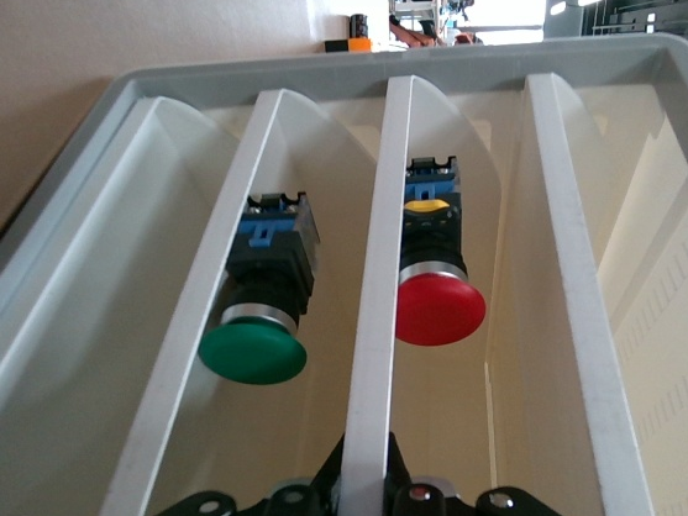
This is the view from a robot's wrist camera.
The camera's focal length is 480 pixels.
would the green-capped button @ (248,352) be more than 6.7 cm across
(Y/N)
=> N
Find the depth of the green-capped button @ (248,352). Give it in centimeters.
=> approximately 16.7 cm
